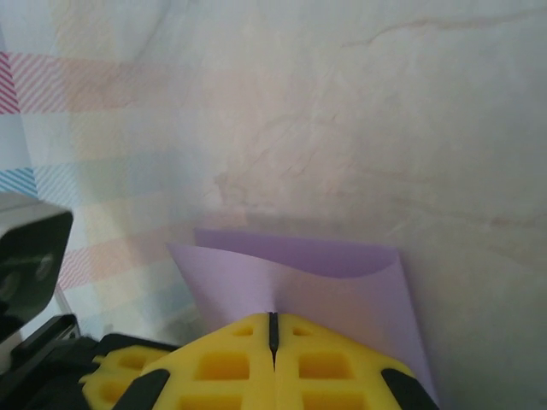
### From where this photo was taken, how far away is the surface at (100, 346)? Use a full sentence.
The surface at (100, 346) has a depth from the camera of 14.1 centimeters.

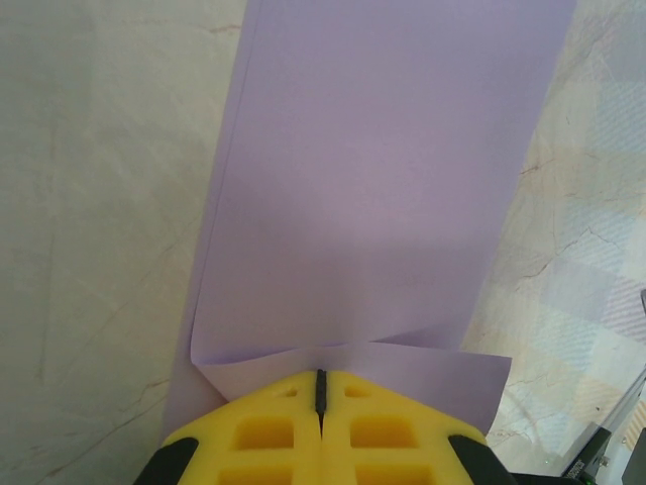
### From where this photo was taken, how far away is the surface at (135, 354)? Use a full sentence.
The surface at (135, 354) has a depth from the camera of 6.3 centimeters.

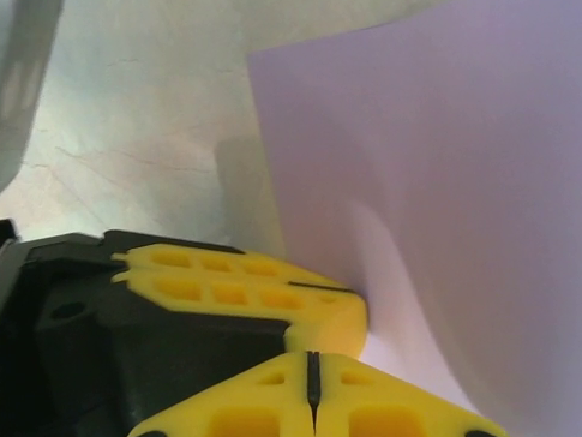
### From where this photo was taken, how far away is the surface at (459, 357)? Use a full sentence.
The surface at (459, 357) has a depth from the camera of 12.0 centimeters.

